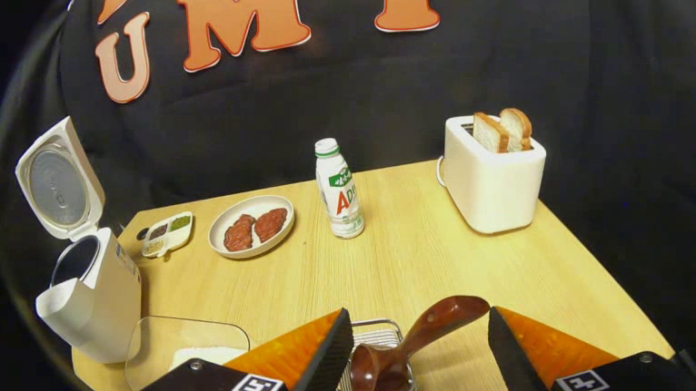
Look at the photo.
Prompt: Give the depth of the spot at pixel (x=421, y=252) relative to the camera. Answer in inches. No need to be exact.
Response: Approximately 18 in.

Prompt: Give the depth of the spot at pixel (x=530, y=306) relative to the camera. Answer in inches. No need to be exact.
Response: That's 12 in.

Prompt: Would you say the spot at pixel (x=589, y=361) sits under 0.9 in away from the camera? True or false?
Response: False.

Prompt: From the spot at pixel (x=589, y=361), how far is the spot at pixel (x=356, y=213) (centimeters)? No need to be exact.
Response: They're about 46 cm apart.

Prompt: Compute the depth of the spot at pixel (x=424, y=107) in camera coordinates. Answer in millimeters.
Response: That's 687 mm.

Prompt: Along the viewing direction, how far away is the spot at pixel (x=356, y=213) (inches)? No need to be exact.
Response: About 20 in.

